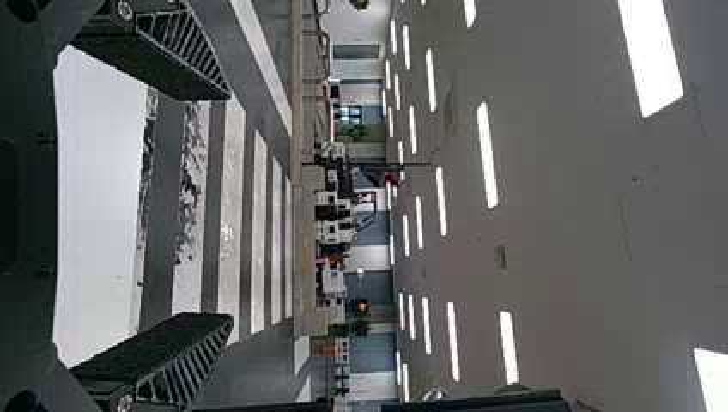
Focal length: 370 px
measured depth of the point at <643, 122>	6.7 ft
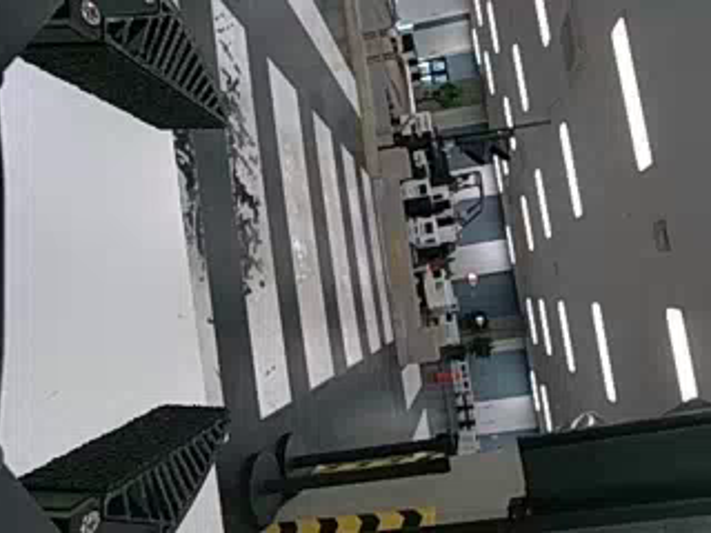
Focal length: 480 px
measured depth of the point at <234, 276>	7.9 ft
